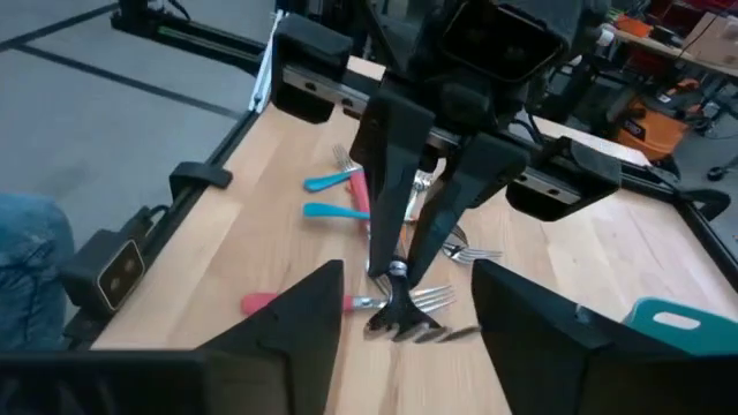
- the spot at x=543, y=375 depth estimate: 0.070m
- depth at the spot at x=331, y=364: 0.089m
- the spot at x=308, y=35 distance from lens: 0.171m
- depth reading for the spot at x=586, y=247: 0.510m
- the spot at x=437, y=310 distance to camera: 0.371m
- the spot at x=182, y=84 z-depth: 2.059m
